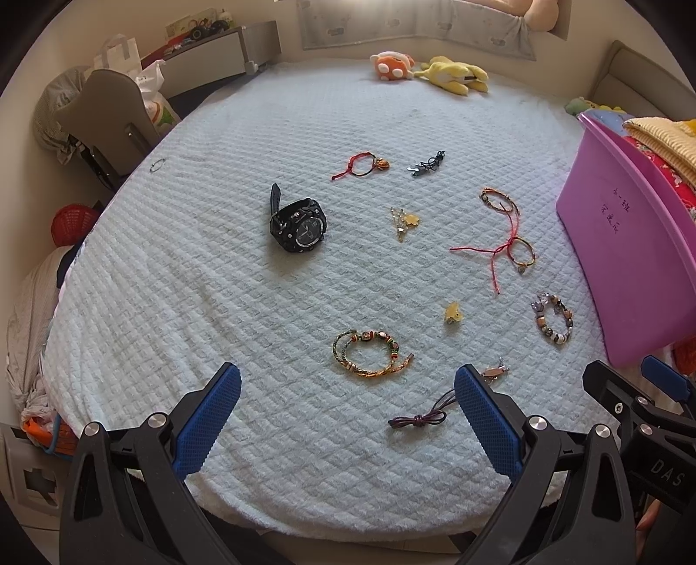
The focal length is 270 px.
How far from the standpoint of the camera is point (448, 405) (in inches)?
8.75

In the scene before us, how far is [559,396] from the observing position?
0.688 ft

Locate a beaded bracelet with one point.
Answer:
(553, 319)

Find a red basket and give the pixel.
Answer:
(72, 224)

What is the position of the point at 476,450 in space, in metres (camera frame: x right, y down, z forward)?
(0.120, 0.150, 0.197)

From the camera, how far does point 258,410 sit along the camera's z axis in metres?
0.227

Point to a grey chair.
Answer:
(113,117)

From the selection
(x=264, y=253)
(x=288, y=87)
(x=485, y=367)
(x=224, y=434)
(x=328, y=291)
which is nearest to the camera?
(x=224, y=434)

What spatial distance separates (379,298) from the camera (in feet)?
0.926

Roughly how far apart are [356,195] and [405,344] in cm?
22.3

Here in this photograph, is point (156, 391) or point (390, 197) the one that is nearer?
point (156, 391)

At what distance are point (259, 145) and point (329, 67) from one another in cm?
70.0

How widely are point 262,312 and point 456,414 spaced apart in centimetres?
22.4

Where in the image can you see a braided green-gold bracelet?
(370, 352)

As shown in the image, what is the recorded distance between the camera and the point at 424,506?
17.7cm

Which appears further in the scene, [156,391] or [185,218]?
[185,218]

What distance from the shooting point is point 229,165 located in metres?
0.436

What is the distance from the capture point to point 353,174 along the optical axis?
1.283 ft

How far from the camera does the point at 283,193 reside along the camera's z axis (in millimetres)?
379

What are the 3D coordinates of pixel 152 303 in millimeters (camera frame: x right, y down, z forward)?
(-263, 16, 290)

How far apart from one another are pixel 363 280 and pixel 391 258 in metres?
0.045

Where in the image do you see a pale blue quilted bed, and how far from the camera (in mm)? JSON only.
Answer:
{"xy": [217, 304], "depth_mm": 284}

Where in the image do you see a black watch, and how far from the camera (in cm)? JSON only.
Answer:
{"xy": [298, 226], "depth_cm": 29.0}
